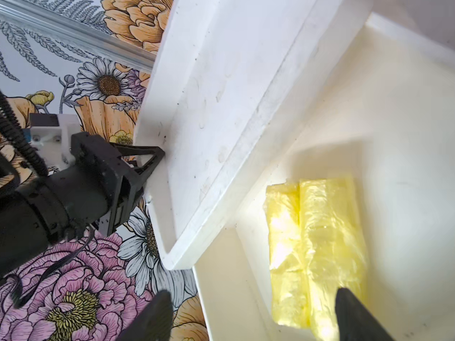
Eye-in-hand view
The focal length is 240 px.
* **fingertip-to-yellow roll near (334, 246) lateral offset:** Right by 0.05 m.
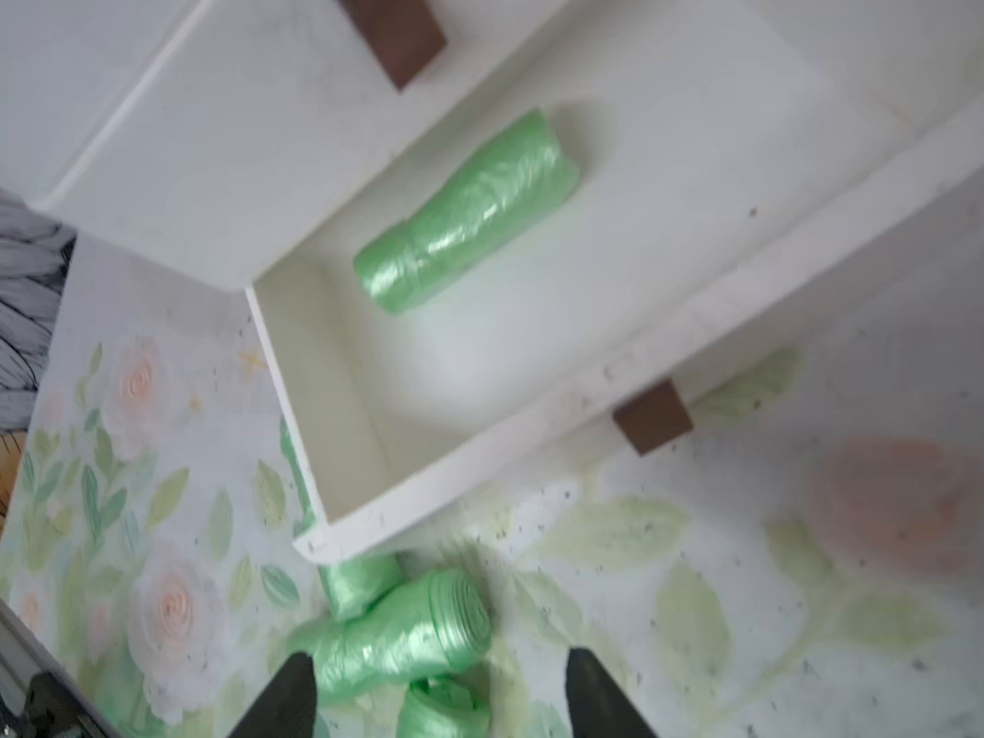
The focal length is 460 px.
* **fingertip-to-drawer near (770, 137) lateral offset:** Right by 0.13 m.
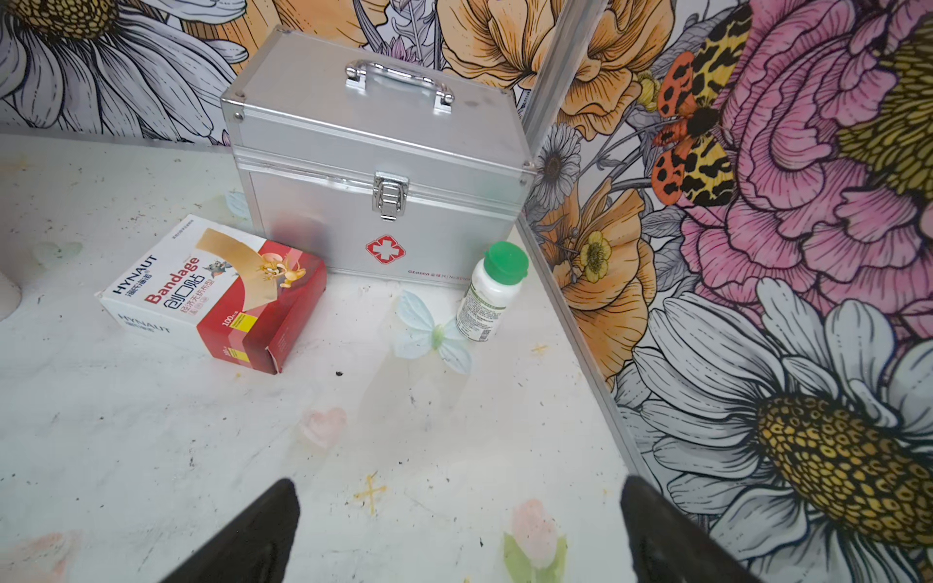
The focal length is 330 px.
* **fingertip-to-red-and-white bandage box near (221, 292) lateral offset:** Left by 0.20 m.
